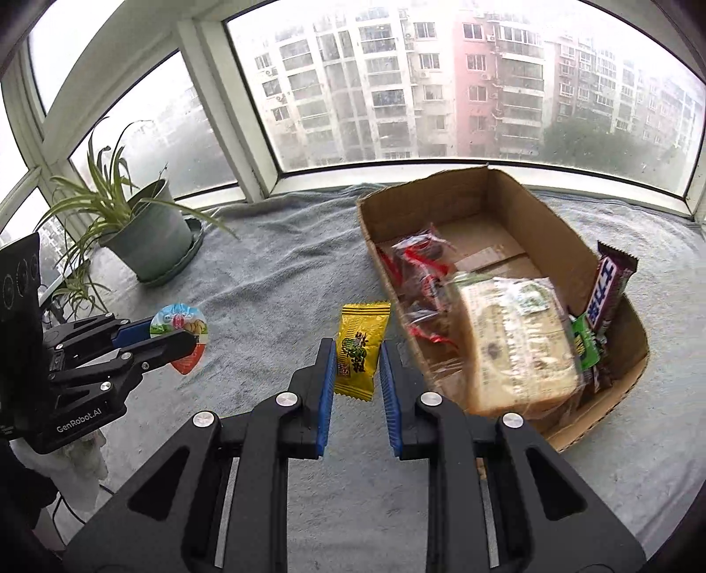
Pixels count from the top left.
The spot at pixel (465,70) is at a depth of 24.5 centimetres.
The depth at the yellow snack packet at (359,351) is 11.8 centimetres.
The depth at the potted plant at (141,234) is 28.6 centimetres.
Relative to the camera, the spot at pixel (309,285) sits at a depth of 28.4 centimetres.
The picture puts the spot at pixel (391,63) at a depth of 25.9 centimetres.
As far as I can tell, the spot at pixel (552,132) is 26.9 centimetres from the camera.
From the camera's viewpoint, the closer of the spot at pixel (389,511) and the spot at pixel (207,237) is the spot at pixel (389,511).
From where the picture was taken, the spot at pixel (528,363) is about 14.0 centimetres away.
